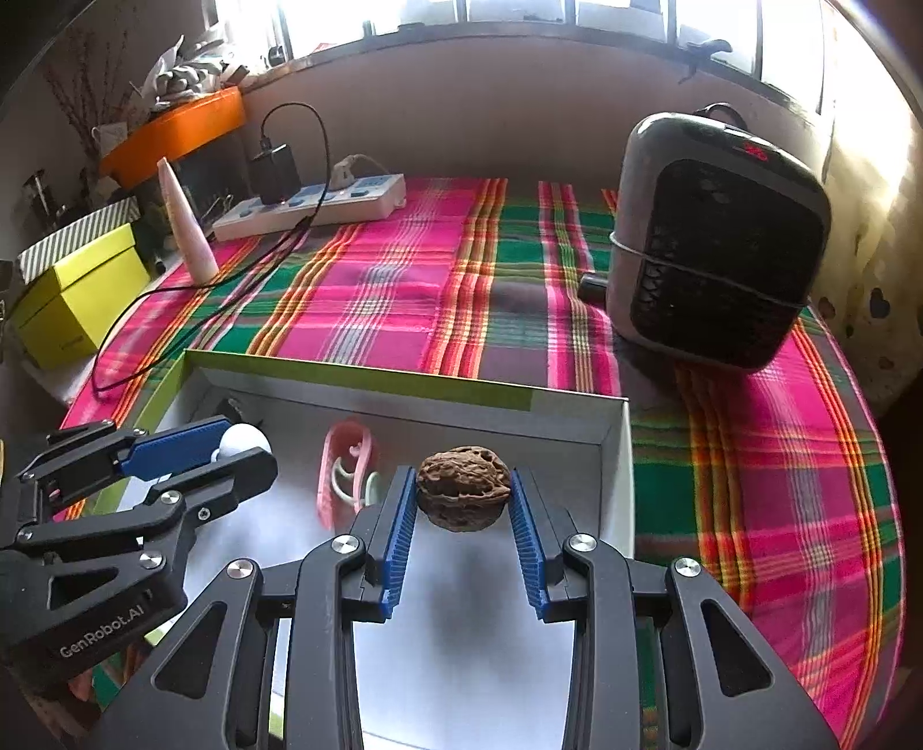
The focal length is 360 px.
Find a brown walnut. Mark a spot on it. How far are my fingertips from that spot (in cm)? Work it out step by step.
Where the fingertips would meet: pixel (461, 485), depth ≈ 12.9 cm
Brown walnut: pixel (464, 488), depth ≈ 10.6 cm
Forward = object depth - fingertip depth = 10.6 - 12.9 = -2.3 cm
Right of the fingertips ≈ 0.1 cm
Down from the fingertips ≈ -0.6 cm
Straight-line distance = sqrt(forward^2 + right^2 + down^2) = sqrt((-2.3)^2 + 0.1^2 + (-0.6)^2) = 2.4 cm
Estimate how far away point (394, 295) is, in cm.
23.3
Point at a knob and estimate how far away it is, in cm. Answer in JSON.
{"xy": [246, 441], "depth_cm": 12.2}
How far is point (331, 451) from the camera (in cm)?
14.3
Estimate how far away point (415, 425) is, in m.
0.165
